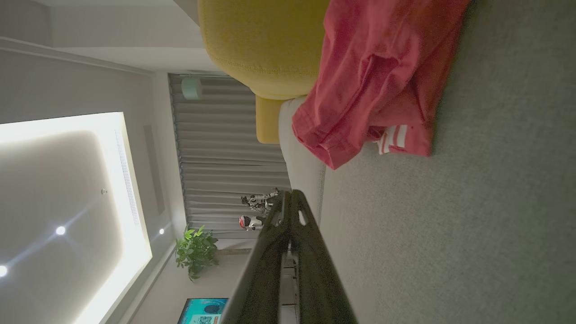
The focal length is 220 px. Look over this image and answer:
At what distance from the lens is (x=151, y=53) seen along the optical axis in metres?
1.902

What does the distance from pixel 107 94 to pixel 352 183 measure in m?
3.401

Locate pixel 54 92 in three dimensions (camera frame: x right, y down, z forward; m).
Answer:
(-2.170, -0.815, 1.946)

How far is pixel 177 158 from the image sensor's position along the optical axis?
3879mm

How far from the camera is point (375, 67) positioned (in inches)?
5.84

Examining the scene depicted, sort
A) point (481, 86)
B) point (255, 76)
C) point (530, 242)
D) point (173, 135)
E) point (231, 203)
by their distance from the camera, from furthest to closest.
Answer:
point (231, 203) → point (173, 135) → point (255, 76) → point (481, 86) → point (530, 242)

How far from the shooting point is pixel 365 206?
253 millimetres

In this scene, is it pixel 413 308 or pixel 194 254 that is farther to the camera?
pixel 194 254

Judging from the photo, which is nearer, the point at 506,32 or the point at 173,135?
the point at 506,32

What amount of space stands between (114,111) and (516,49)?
11.803ft

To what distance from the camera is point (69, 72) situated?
208.2 centimetres

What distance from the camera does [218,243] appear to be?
166.72 inches

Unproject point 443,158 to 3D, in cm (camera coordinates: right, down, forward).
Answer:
(10.6, -1.4, 15.0)

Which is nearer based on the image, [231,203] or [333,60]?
[333,60]

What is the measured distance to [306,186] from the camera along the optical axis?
2.669 ft

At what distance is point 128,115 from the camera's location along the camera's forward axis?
2987 millimetres

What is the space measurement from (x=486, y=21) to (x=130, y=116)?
381.1 centimetres

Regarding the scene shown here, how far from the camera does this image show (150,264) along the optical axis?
352.6 cm

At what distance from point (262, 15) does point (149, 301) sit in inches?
147.61

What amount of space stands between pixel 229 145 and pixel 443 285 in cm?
401.7

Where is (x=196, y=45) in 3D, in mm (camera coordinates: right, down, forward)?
(-700, -1027, 1665)

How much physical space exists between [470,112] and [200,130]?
4.137 meters

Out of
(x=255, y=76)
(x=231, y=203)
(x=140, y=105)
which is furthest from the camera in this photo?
(x=231, y=203)
